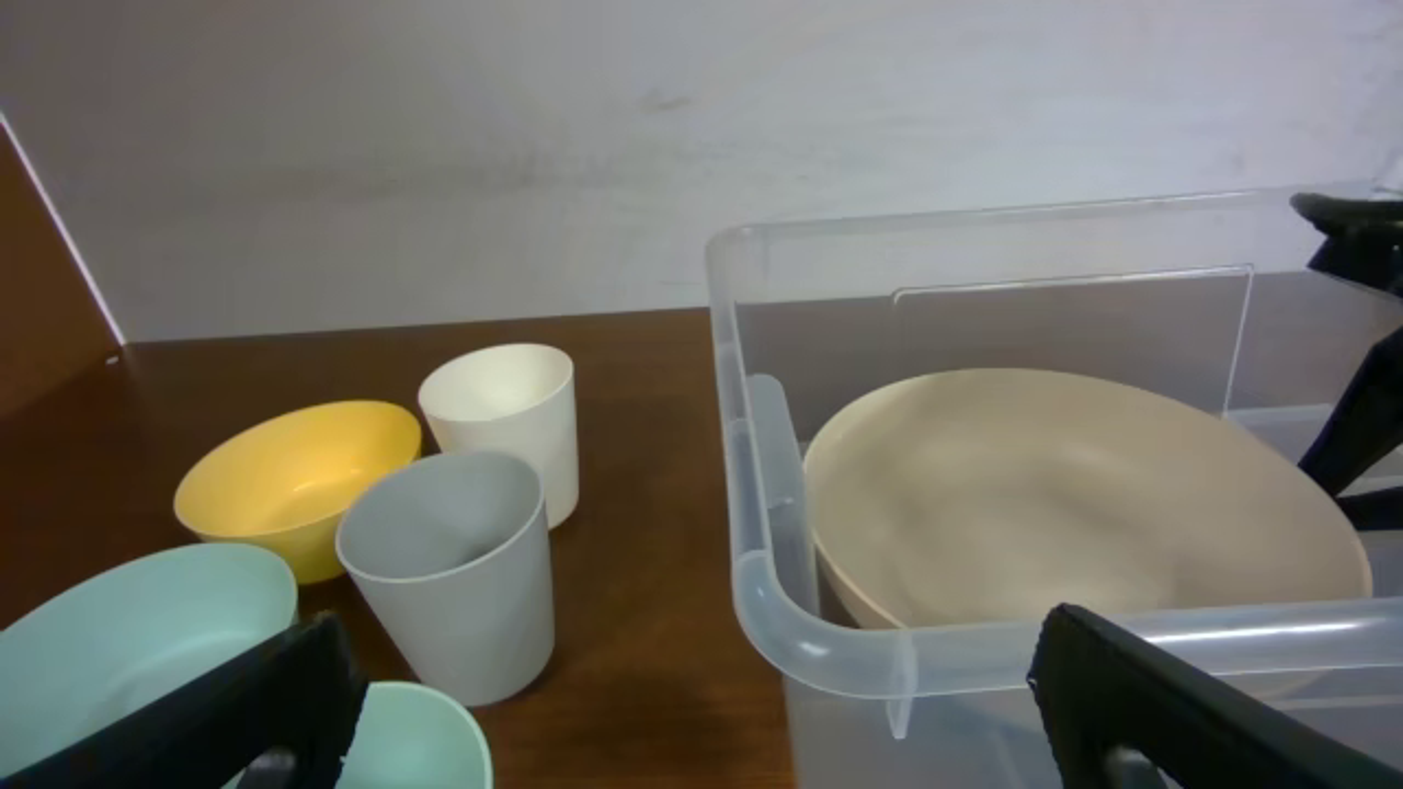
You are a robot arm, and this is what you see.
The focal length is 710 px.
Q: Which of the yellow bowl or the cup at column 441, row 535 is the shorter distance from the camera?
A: The cup
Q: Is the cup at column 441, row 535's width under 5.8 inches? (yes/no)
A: Yes
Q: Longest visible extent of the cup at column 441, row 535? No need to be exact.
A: 4 inches
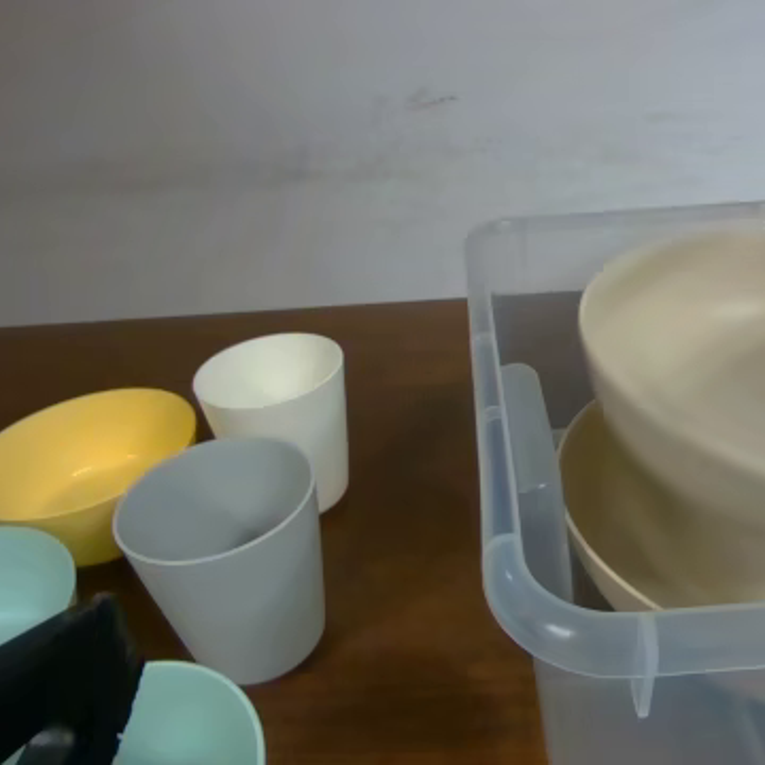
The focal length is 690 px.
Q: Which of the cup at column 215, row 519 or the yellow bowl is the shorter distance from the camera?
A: The cup
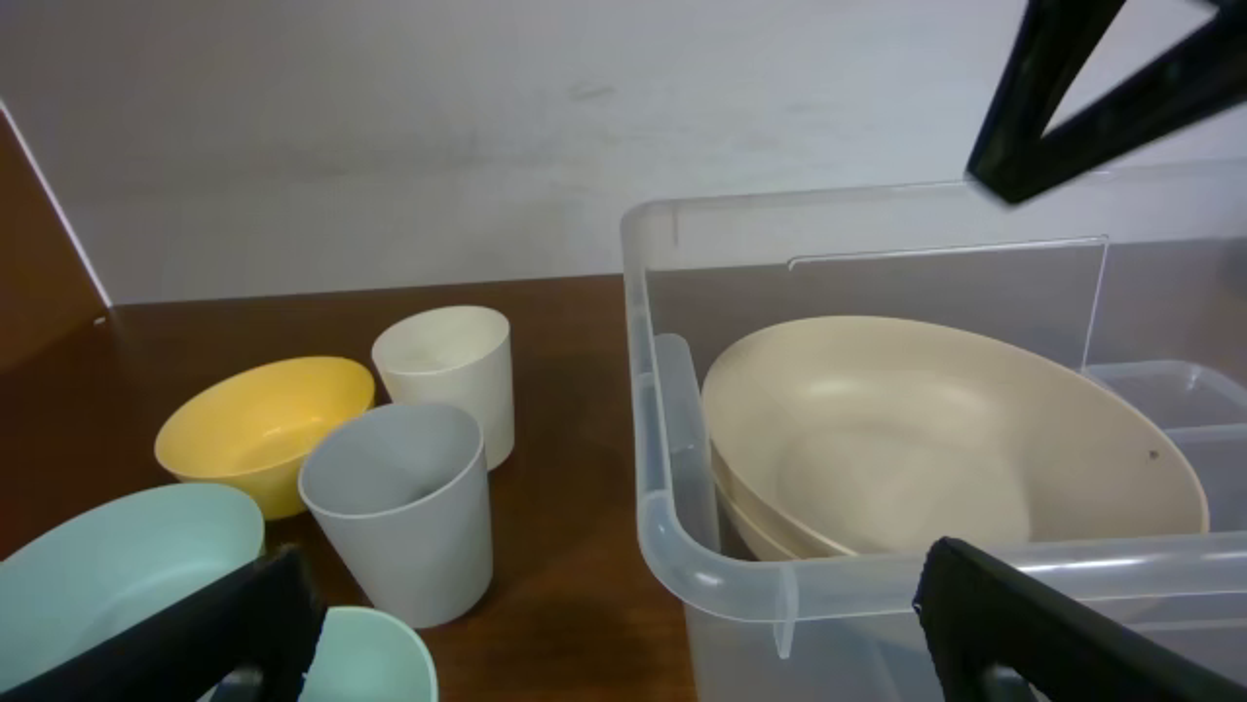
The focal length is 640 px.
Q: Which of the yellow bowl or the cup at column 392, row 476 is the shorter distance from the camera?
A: The cup
